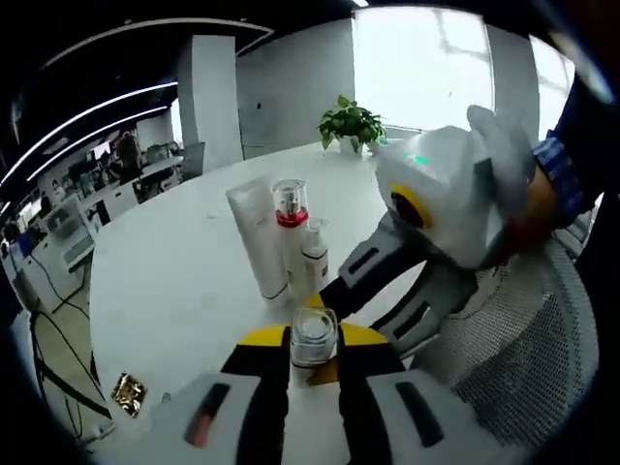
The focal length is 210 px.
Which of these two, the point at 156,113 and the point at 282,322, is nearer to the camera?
the point at 282,322

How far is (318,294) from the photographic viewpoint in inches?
6.24

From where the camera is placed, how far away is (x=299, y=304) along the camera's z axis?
28.8 cm

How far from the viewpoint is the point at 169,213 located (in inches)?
23.91

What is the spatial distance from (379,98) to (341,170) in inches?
74.96

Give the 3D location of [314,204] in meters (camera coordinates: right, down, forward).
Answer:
(0.002, -0.080, 0.578)

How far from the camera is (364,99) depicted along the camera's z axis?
84.02 inches

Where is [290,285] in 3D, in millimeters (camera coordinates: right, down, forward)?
(-35, 78, 298)

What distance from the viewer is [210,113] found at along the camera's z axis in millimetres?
2268

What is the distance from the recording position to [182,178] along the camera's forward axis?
6.183ft

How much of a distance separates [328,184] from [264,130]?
313.2 centimetres

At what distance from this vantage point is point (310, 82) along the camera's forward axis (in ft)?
7.822

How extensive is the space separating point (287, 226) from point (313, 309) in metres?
0.139

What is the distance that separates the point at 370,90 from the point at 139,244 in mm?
2696

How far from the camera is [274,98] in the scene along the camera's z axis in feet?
9.237

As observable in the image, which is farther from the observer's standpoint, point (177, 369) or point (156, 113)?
point (156, 113)

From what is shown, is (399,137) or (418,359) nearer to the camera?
(418,359)

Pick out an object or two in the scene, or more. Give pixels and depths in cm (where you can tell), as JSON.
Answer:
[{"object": "small clear jar", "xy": [314, 337]}, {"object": "small pump bottle", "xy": [314, 254], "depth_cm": 25.1}, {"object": "white tube", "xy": [258, 237], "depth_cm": 21.0}, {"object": "red-collared bottle", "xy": [292, 215], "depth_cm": 24.7}, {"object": "potted plant", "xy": [351, 125], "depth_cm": 100.5}]
